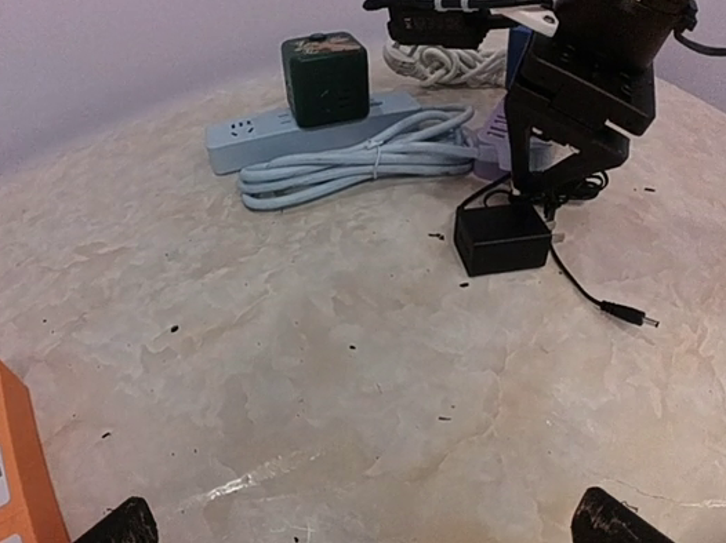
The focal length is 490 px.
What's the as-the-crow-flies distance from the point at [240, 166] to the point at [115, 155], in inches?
Somewhere around 5.8 inches.
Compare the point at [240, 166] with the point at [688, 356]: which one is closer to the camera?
Going with the point at [688, 356].
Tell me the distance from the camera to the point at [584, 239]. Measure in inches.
Depth: 11.7 inches.
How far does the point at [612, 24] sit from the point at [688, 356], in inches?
Estimated: 7.0 inches.
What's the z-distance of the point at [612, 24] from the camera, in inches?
That's 7.1 inches.
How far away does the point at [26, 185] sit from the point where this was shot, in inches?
About 15.3 inches from the camera.
